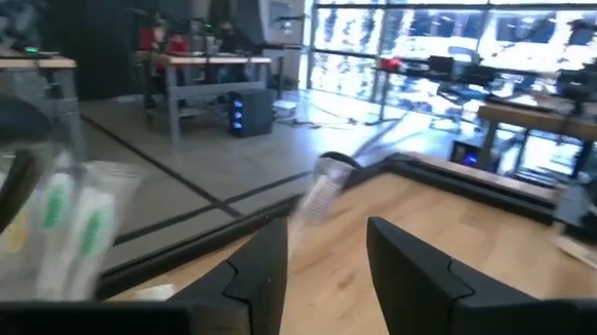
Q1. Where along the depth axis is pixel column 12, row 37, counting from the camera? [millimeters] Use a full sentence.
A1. In camera coordinates, pixel column 12, row 37 has a depth of 2706 mm.

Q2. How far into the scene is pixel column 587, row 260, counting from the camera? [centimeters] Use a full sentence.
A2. The distance from the camera to pixel column 587, row 260 is 44.1 cm.

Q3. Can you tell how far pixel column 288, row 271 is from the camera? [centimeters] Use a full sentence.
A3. Relative to the camera, pixel column 288, row 271 sits at a depth of 38.7 cm.

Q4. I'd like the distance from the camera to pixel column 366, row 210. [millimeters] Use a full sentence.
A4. The distance from the camera to pixel column 366, row 210 is 541 mm.

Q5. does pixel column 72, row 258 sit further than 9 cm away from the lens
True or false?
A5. True.

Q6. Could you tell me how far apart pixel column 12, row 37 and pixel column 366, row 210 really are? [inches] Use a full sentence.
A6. The distance separating pixel column 12, row 37 and pixel column 366, row 210 is roughly 136.5 in.

